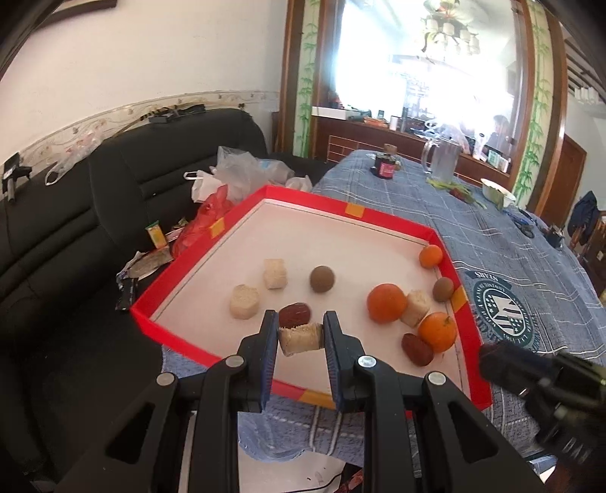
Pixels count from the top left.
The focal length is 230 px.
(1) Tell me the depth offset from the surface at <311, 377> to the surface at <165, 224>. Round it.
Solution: ~27 inches
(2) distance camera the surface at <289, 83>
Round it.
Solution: ~48 inches
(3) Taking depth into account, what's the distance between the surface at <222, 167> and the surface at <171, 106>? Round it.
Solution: ~25 inches
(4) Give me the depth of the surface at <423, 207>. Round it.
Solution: ~17 inches
